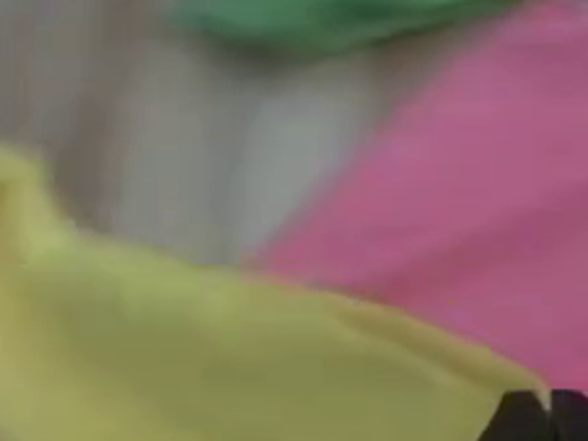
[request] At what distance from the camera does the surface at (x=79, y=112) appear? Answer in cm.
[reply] About 40.9 centimetres
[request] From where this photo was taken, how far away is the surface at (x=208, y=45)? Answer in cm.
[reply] About 43.3 centimetres
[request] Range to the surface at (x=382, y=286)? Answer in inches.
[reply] About 13.8 inches
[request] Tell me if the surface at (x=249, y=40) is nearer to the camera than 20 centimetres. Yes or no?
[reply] No
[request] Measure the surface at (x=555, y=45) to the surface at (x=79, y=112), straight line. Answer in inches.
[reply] About 9.3 inches
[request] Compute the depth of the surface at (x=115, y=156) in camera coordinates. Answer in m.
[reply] About 0.398 metres
